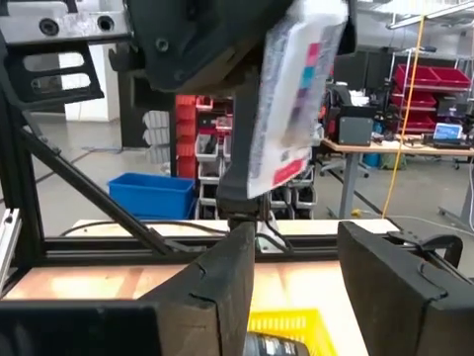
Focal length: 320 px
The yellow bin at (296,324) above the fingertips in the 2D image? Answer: No.
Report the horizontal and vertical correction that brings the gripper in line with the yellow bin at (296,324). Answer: 2.9 cm right / 24.8 cm down.
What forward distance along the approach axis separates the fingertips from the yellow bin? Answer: Around 20.7 cm.
